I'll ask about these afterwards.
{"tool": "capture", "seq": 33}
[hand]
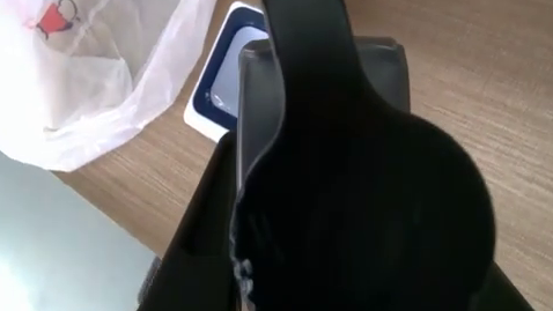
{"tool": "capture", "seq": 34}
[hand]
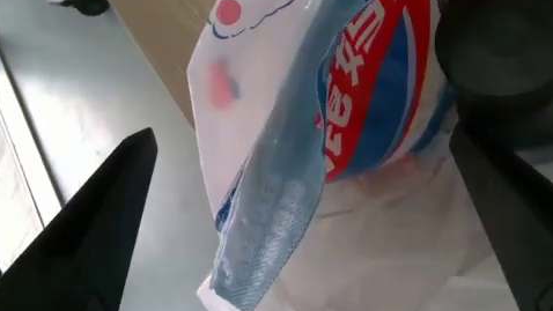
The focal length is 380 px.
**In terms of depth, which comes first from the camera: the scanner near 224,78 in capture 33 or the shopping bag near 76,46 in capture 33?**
The scanner

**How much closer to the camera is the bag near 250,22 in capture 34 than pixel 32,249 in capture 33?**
46.8 inches

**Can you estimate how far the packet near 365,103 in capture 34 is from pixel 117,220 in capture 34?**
About 4.4 inches

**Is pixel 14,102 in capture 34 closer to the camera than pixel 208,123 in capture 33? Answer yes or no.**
No

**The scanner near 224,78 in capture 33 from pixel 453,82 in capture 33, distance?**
About 7.1 inches

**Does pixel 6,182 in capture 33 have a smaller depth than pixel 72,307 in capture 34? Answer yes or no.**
No

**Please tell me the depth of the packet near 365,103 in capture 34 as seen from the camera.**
About 6.4 inches

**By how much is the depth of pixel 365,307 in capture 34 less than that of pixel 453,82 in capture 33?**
4.9 inches

